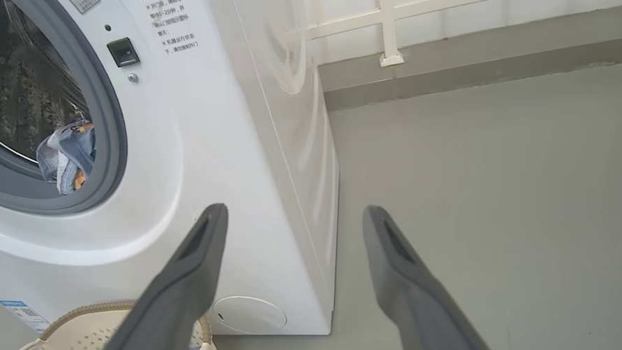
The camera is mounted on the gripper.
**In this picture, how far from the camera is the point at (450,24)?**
100.0 cm

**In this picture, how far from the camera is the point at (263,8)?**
33.3 cm

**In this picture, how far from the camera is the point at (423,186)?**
68.7 cm

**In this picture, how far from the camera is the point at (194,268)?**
7.7 cm

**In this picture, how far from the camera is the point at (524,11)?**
97.4 cm

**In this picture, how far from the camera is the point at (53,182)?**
41.0 cm

